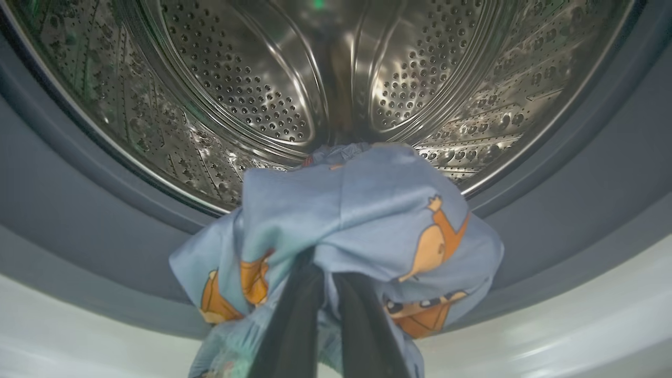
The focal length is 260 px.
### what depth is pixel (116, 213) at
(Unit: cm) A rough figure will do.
approximately 14 centimeters

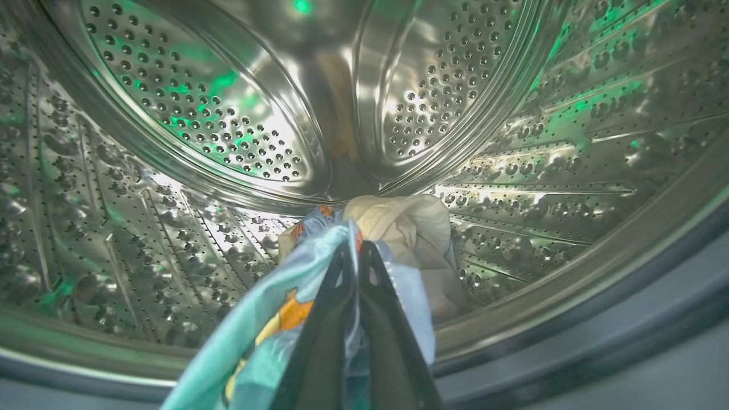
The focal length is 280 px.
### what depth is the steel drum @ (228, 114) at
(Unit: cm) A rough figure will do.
approximately 35 centimeters

